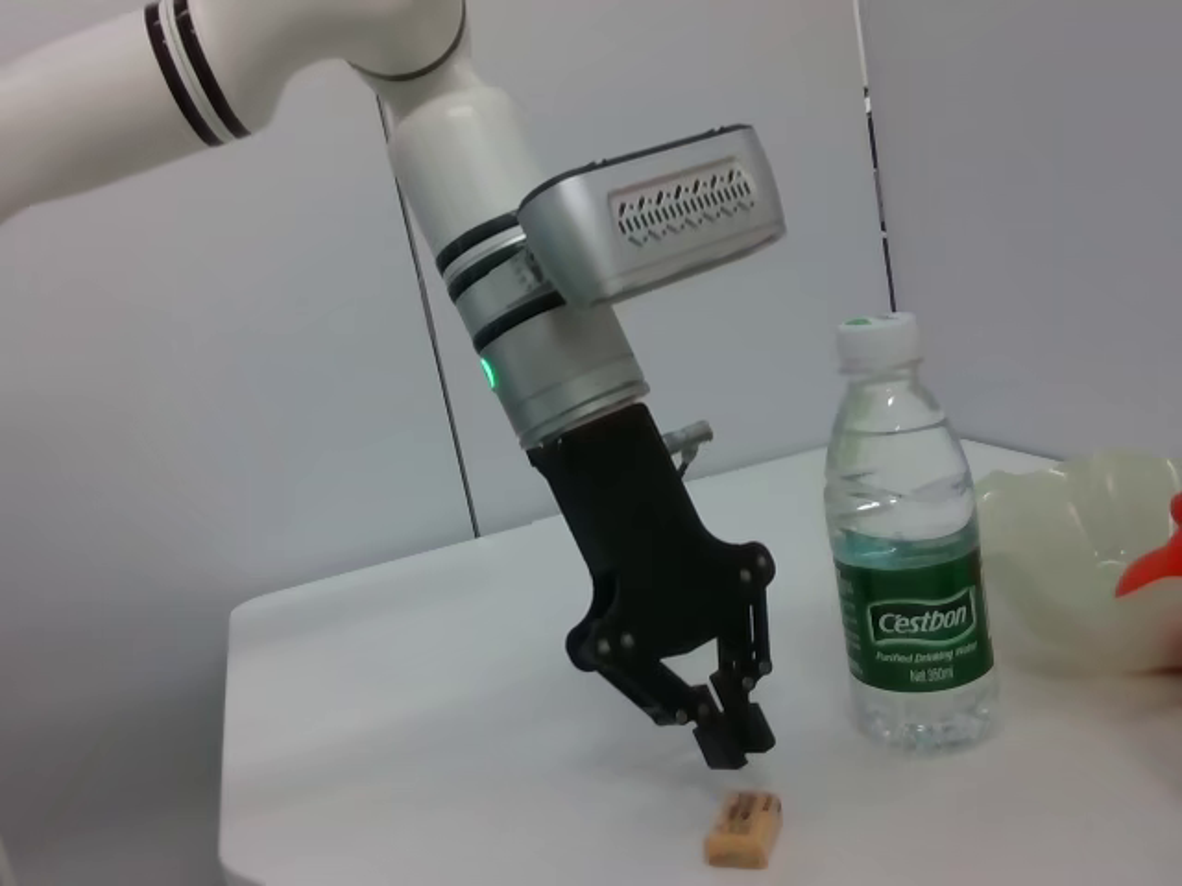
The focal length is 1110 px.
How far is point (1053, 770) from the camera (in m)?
0.438
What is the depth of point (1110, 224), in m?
0.729
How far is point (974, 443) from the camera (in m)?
0.917
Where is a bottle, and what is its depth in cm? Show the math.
Position in the image: (900, 502)
Opposite edges: (877, 318), (931, 752)
Apparent span = √((931 − 877)² + (752 − 318)²) = 437 px
Actual span ≈ 18.0 cm
Depth = focal length × actual span ÷ apparent span = 1110 × 18.0 ÷ 437 = 45.7 cm
